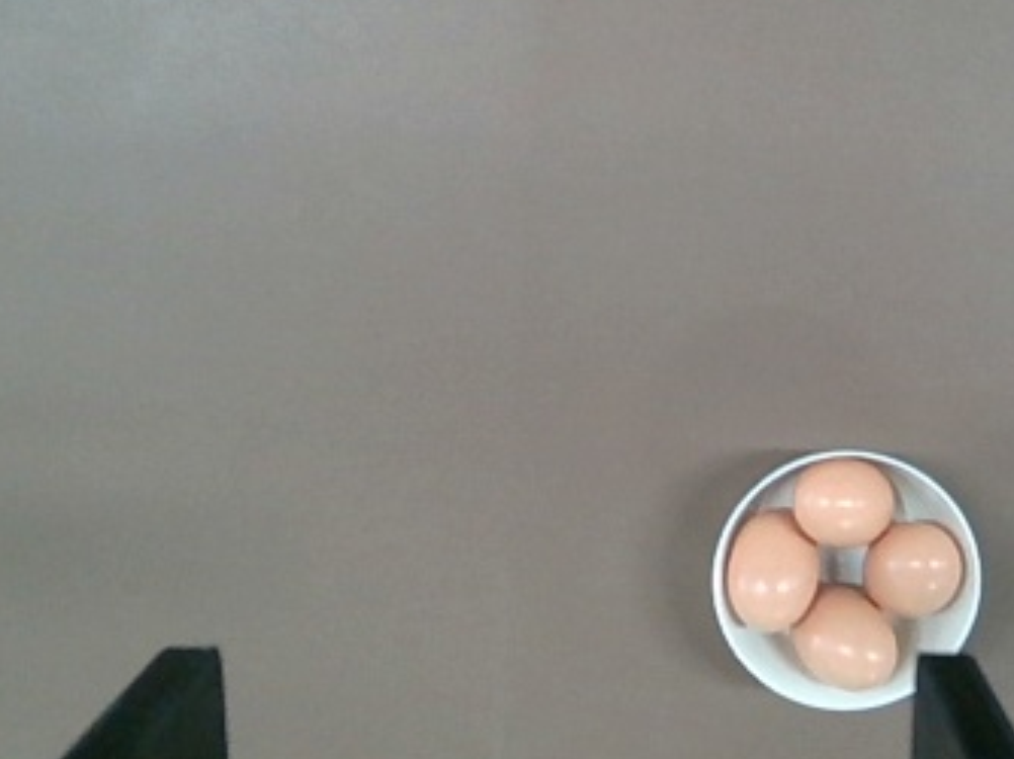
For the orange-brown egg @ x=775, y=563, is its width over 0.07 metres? no
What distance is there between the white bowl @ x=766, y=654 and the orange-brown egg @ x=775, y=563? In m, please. about 0.044 metres
